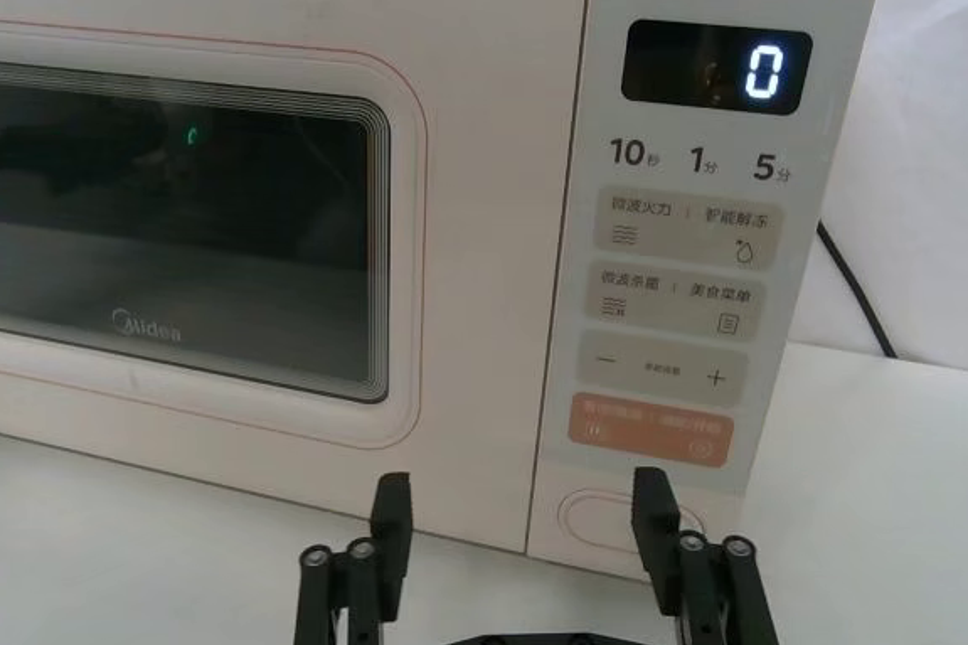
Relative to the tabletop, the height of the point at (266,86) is 0.20m.
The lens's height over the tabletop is 0.24m.
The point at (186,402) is 0.06m above the tabletop.
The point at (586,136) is 0.20m above the tabletop.
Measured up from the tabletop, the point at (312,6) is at 0.23m.
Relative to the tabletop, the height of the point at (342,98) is 0.20m.
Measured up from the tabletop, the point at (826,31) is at 0.23m.
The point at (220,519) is 0.00m above the tabletop.
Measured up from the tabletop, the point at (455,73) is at 0.21m.
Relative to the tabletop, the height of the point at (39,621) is 0.00m.
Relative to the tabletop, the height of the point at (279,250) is 0.14m.
